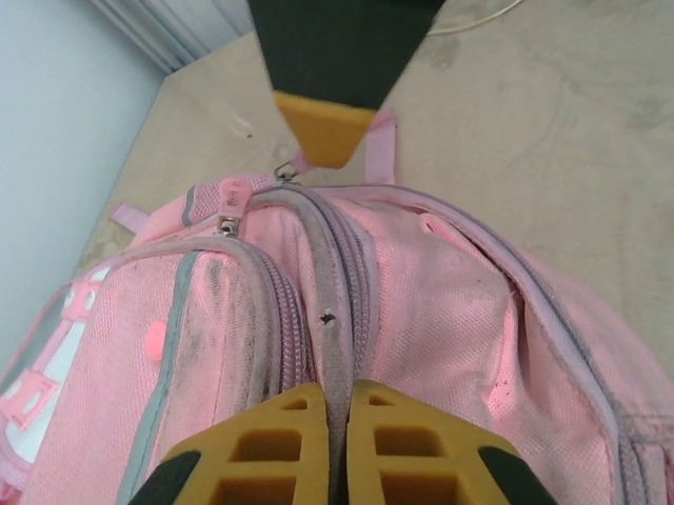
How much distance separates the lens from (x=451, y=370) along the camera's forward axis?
0.111m

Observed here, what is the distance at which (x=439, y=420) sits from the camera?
7.2 cm

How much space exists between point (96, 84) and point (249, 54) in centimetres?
27.8

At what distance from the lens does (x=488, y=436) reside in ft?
0.219

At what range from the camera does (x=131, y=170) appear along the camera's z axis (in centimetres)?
56.0

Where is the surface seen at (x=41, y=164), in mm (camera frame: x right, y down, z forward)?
(-395, -119, 554)

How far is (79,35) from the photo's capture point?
623mm

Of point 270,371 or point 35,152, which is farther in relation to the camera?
point 35,152

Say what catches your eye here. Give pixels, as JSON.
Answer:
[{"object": "zip band", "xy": [335, 315]}]

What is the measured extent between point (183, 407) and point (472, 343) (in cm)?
8.1

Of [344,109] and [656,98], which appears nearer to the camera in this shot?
[344,109]

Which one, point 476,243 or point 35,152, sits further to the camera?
point 35,152

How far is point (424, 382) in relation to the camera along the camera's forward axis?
4.32 inches

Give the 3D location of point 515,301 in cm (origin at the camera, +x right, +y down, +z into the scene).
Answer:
(5.3, 1.4, 12.0)

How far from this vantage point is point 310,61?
11.1 cm

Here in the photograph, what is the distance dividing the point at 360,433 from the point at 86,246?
568 millimetres

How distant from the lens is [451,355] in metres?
0.112

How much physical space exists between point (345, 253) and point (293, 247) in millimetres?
20
